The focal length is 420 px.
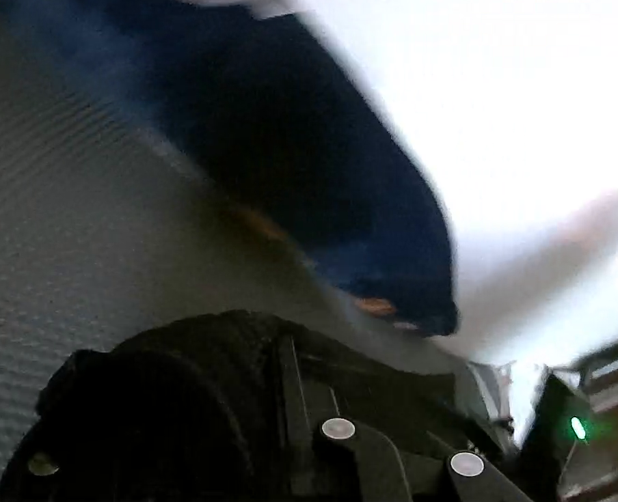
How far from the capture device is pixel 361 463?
68 mm

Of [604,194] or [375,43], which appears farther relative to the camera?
[604,194]

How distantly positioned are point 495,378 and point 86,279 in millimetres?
1065

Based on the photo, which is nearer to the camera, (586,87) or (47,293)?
(47,293)

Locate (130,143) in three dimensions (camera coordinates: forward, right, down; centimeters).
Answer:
(18.6, -8.6, -5.3)

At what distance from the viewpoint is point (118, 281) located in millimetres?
159

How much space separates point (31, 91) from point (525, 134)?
14.67 inches

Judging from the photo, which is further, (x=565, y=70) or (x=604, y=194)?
(x=604, y=194)

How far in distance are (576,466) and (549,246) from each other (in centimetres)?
36.4

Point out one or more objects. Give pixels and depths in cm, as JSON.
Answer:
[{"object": "black pants", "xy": [156, 388], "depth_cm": 8.0}]

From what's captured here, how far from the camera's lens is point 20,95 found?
13.4 centimetres

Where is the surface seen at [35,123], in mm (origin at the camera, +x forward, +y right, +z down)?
(139, -110, -52)

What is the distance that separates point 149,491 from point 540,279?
2.236 feet

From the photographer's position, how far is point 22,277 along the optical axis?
0.120m

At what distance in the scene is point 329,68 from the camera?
17.7cm

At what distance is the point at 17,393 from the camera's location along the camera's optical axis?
4.15 inches

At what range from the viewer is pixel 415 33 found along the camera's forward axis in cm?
24.4

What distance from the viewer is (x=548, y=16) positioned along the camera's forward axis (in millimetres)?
236
